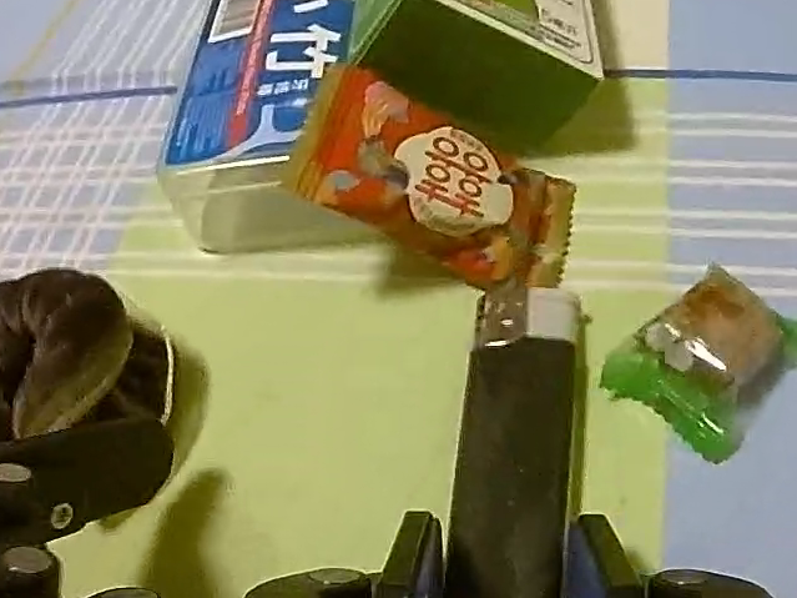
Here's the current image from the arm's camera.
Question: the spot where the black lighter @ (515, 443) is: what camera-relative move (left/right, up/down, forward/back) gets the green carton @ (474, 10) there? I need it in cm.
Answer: right 0.9; down 9.3; back 5.5

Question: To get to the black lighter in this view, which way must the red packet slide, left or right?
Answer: right

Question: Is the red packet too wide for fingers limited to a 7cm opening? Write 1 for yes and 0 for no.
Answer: 0

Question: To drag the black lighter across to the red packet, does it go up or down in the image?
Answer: up

